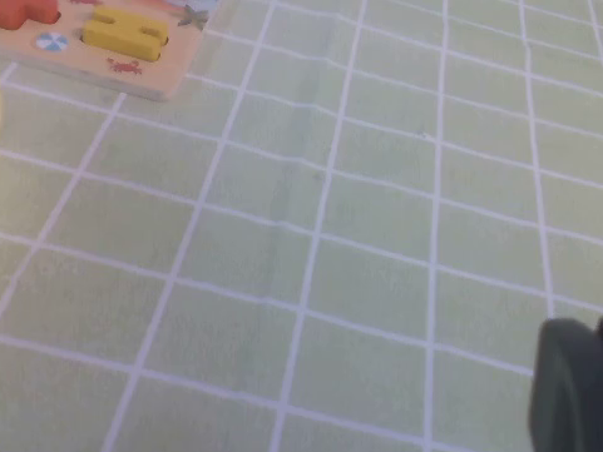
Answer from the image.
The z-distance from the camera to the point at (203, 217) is 11.6 inches.
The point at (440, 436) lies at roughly 9.7 inches from the camera.
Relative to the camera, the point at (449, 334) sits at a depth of 10.8 inches.
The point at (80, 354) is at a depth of 9.6 inches.
